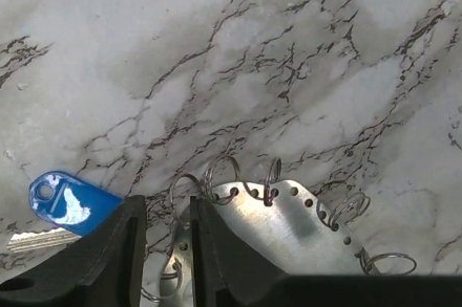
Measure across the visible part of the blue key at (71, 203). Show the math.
Actual span ≈ 2.2 cm
Endpoints: (61, 227), (82, 180)
Span in the image = √((82 - 61)² + (227 - 180)²) = 51 px
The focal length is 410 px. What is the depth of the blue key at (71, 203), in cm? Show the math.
Distance = focal length × actual span / span in the image = 410 × 2.2 / 51 = 17.7 cm
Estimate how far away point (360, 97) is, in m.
0.195
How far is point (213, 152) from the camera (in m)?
0.187
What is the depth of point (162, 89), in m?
0.180
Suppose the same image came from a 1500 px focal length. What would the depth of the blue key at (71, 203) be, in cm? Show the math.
Distance = focal length × actual span / span in the image = 1500 × 2.2 / 51 = 64.7 cm
